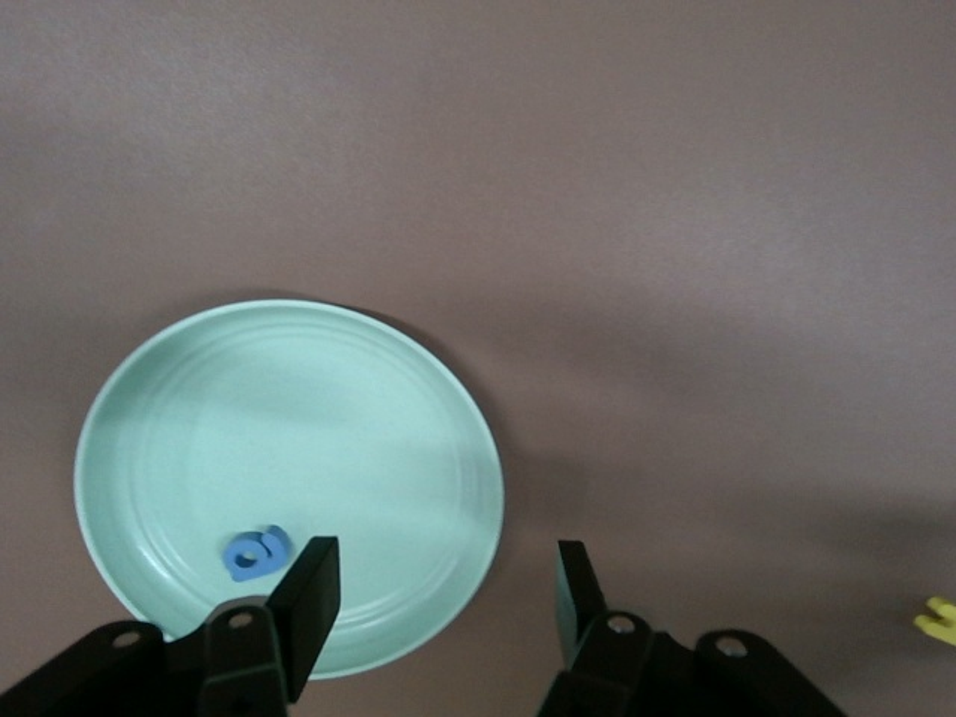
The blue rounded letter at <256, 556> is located 7.0 inches from the end effector's fingertips.
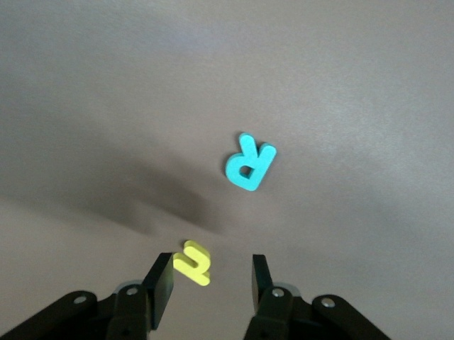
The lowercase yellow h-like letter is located 1.8 inches from the end effector's fingertips.
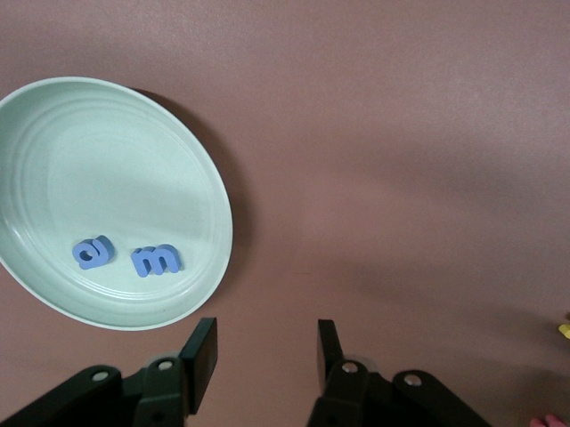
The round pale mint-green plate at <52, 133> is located 9.0 inches from the end effector's fingertips.
